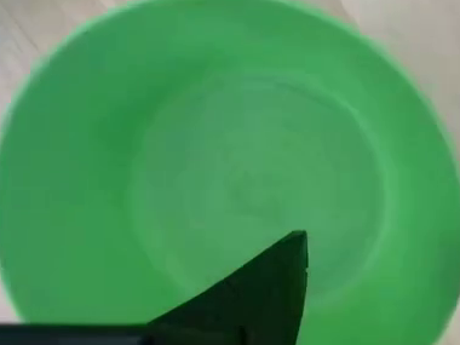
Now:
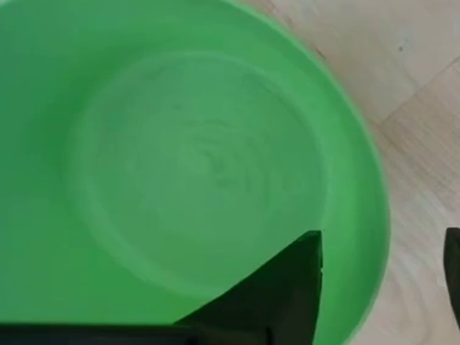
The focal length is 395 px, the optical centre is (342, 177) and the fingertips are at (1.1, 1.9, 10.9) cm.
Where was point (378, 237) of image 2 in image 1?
[439, 285]
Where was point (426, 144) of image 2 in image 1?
out of view
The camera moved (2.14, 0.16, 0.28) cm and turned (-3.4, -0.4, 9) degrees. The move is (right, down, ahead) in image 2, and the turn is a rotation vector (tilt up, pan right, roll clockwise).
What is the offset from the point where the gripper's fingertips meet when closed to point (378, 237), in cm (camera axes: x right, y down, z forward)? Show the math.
Match in image 1: (439, 285)
Lens distortion: small
Corrected for the turn = (439, 285) rotated by (3.4, 0.4, -9) degrees = (454, 244)
Disparity in x = 454 - 378 = 76 px
Pixels from centre = 454 - 342 = 112 px
Depth = (focal length · move right - pixels from centre · move ahead) / disparity = (395 · 2.14 - 112 · 0.28) / 76 = (845.3 - 31.36) / 76 = 813.94 / 76 = 10.7 cm
Right of the camera = (x - centre x) · depth / focal length = (378 - 342) · 10.7 / 395 = 1.0 cm
Down from the camera = (y - centre y) · depth / focal length = (237 - 177) · 10.7 / 395 = 1.6 cm
From the fingertips = (right, down, depth) - fingertips = (1.0, 1.6, 10.7) - (1.1, 1.9, 10.9) = (-0.1, -0.3, -0.2) cm
Between the fingers? yes
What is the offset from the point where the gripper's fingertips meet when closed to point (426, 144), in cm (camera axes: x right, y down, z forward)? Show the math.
Match in image 1: out of view, so can't triangulate
Depth ≈ 13.5 cm
Right of the camera = (x - centre x) · depth / focal length = (426 - 342) · 13.5 / 395 = 2.9 cm
Down from the camera = (y - centre y) · depth / focal length = (144 - 177) · 13.5 / 395 = -1.1 cm
From the fingertips = (right, down, depth) - fingertips = (2.9, -1.1, 13.5) - (1.1, 1.9, 10.9) = (1.8, -3.0, 2.6) cm
Between the fingers? no
